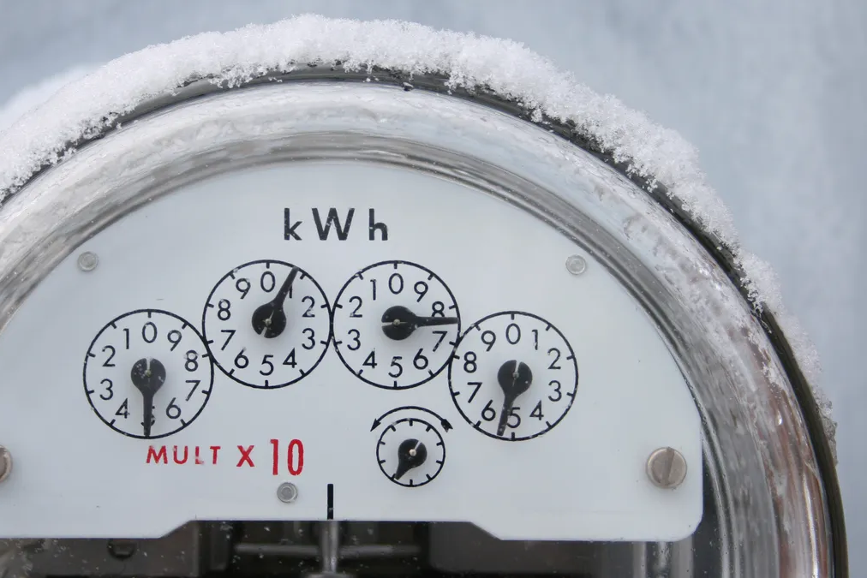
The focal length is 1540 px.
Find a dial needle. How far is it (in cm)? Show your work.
Pixel: (147, 387)
Opposite edges: (146, 436), (149, 358)
Size in pixels = √((149 - 146)² + (436 - 358)²) = 78 px
Real size ≈ 1.3 cm
Distance = focal length · real size / size in pixels = 1540 · 1.3 / 78 = 25.7 cm
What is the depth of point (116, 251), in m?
0.256
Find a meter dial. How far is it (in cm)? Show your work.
Pixel: (513, 375)
Opposite edges: (495, 313), (531, 437)
Size in pixels = √((531 - 495)² + (437 - 313)²) = 129 px
Real size ≈ 2.1 cm
Distance = focal length · real size / size in pixels = 1540 · 2.1 / 129 = 25.1 cm
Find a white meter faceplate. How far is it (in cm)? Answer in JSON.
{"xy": [332, 370], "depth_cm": 25.5}
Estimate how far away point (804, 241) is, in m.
0.274
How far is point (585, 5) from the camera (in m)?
0.274
